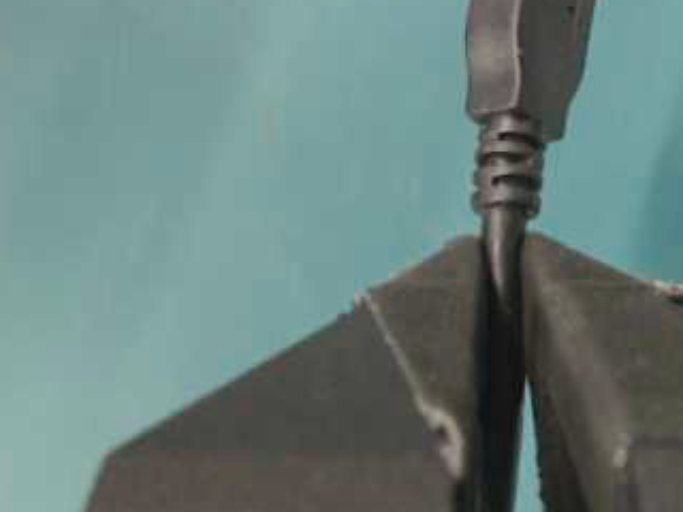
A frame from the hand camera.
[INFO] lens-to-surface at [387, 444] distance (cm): 9.2
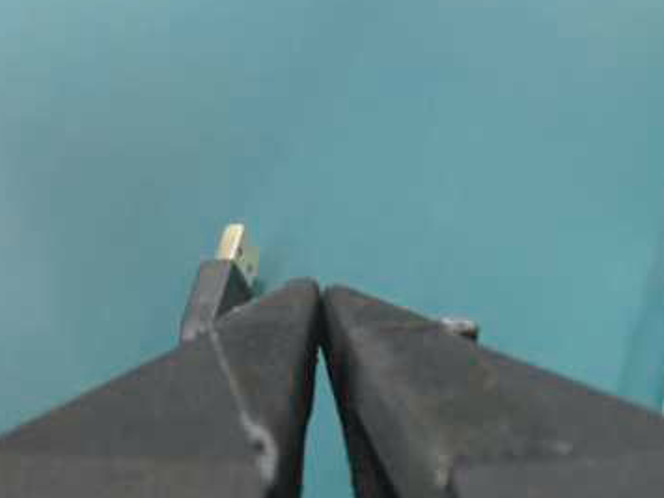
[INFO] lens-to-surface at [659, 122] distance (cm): 35.0
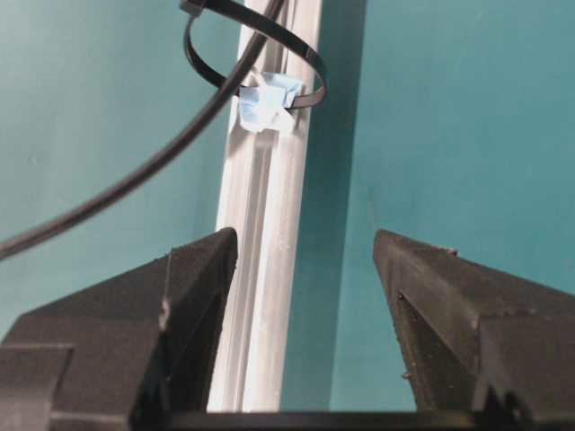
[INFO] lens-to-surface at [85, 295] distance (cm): 9.8
